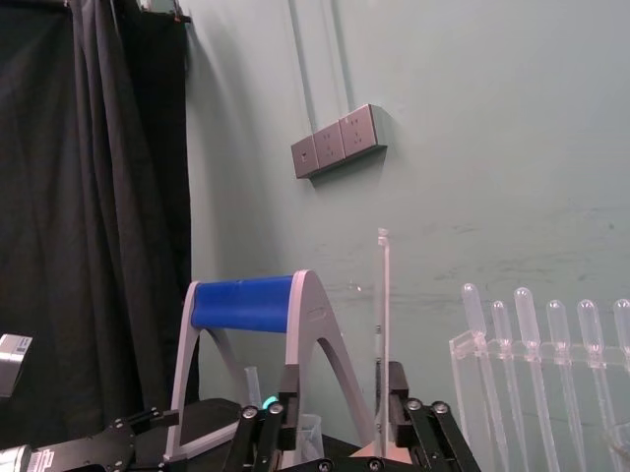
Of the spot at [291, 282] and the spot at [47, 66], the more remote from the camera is the spot at [47, 66].
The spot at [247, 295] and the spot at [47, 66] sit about 1.139 m from each other.
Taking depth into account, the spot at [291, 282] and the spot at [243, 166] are 0.818 m apart.
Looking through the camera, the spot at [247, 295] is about 0.531 m away.
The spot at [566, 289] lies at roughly 0.581 m from the camera.
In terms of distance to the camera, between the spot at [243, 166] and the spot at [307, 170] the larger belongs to the spot at [243, 166].
